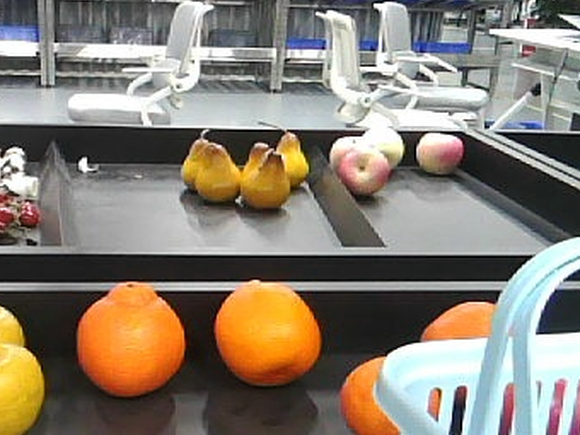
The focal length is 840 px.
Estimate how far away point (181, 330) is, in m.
0.727
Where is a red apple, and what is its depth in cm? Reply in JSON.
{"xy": [365, 168], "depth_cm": 132.1}
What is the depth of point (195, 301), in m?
0.785
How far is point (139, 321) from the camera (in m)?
0.698
